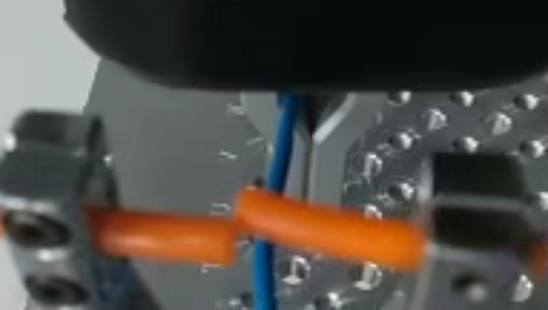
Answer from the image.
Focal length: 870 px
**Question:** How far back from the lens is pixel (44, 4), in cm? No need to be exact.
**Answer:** 33 centimeters

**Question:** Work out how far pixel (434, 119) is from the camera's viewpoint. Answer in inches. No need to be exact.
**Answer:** 11 inches

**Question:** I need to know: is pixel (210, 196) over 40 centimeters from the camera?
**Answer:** no

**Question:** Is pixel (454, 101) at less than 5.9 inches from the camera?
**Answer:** no

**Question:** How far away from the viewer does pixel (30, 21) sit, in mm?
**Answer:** 328 millimeters

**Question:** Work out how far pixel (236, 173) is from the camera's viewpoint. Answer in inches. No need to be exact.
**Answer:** 10 inches

